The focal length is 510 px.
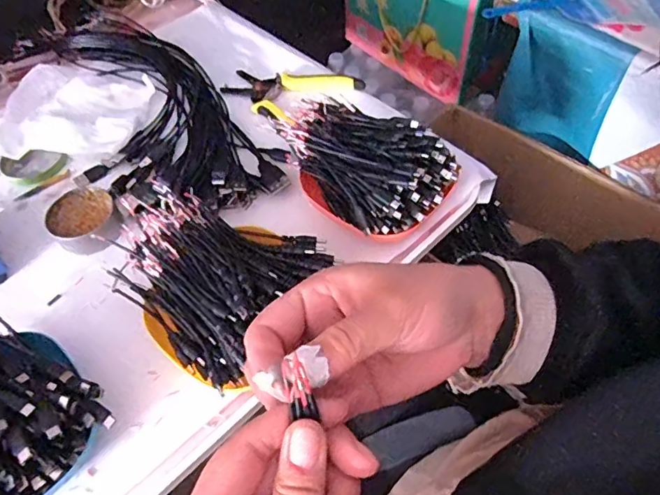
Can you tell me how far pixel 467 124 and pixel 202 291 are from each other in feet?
1.915

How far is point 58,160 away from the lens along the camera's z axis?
22.67 inches

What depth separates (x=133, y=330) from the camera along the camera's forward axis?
1.507 ft

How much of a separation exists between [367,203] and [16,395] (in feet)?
0.994

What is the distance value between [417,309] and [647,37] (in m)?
0.585

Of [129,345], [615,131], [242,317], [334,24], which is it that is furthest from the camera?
[334,24]

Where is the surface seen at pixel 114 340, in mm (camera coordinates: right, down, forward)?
(-186, 80, 454)

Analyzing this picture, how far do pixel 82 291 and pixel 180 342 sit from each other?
0.136m

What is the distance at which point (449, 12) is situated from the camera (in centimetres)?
87.0

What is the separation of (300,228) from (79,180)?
0.256 metres

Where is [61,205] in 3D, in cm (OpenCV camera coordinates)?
(-26.4, -4.2, 51.9)

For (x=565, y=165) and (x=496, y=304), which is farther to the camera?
(x=565, y=165)

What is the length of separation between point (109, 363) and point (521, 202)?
0.674 meters

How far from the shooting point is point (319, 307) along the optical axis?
258mm

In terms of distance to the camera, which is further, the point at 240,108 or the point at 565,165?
the point at 565,165

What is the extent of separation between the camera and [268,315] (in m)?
0.253

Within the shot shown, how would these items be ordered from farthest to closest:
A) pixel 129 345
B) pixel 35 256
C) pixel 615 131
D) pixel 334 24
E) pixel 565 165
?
pixel 334 24
pixel 565 165
pixel 615 131
pixel 35 256
pixel 129 345

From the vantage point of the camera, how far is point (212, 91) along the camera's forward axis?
62.3cm

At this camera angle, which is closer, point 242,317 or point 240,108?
point 242,317

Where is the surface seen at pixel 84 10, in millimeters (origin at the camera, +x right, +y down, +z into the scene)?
(-327, -317, 704)

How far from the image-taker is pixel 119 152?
0.560 metres

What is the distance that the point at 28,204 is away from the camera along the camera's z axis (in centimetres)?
55.2

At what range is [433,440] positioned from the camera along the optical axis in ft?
1.449
